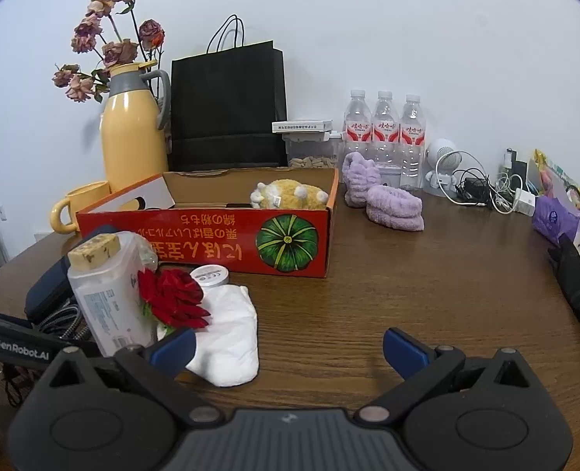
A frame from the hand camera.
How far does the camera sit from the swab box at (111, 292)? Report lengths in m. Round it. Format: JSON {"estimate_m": 0.15}
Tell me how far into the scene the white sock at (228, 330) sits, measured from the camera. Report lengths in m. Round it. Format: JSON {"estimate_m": 0.20}
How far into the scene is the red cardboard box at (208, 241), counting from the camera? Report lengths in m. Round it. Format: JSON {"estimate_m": 0.29}
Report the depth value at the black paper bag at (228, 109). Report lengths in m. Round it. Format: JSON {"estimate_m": 0.57}
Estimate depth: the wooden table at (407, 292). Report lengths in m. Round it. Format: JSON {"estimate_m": 0.26}
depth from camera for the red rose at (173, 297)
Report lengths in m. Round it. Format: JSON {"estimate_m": 0.17}
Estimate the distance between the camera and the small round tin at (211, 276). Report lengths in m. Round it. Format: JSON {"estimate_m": 0.27}
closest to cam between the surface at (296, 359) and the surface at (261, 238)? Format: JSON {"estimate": "surface at (296, 359)"}
